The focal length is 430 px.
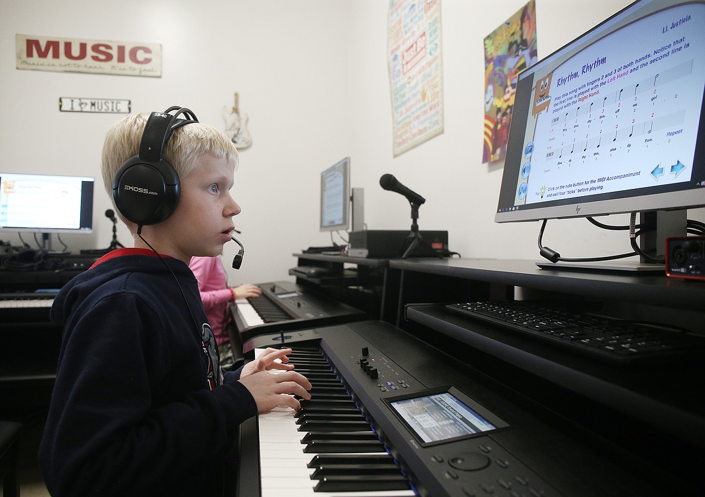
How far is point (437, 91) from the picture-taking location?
1.77 meters

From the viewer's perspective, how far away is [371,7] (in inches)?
100

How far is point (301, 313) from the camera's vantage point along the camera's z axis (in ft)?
4.80

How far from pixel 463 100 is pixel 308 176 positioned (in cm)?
156

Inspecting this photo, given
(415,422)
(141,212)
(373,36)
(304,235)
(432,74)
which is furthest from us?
(304,235)

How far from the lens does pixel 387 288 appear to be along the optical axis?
121cm

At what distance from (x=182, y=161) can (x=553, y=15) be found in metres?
1.03

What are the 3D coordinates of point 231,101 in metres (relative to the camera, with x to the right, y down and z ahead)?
(-0.82, -0.99, 2.87)

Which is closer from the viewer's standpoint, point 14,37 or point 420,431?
point 420,431

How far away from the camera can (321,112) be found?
301cm

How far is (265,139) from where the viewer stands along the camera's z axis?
2.93 m

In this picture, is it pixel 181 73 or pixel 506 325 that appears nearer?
pixel 506 325

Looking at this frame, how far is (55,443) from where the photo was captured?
0.58m

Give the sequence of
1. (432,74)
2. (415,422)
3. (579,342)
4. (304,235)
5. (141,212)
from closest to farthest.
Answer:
(579,342)
(415,422)
(141,212)
(432,74)
(304,235)

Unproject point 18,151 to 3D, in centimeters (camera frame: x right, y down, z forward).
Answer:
(-206, -60, 263)

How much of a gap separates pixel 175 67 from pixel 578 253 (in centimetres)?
272

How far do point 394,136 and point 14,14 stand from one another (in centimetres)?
249

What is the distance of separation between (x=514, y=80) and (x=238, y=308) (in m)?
1.36

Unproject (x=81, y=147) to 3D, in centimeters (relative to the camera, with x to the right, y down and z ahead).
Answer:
(-172, -64, 269)

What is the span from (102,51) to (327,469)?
10.1 feet

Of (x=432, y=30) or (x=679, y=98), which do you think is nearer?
(x=679, y=98)

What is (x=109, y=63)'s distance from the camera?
107 inches

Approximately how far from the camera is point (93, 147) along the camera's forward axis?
2.71 metres
